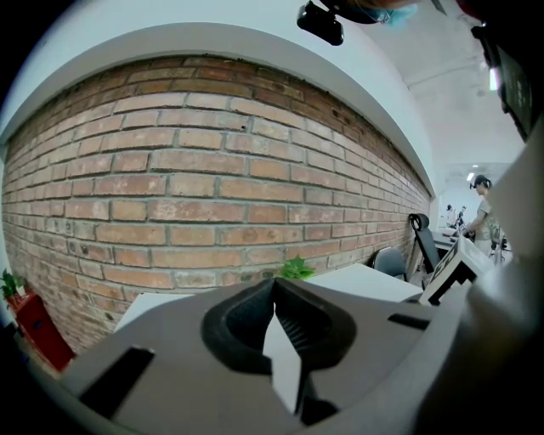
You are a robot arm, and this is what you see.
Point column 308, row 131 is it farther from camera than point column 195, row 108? yes
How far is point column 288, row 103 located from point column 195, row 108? 26.9 cm
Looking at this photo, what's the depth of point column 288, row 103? 32.1 cm
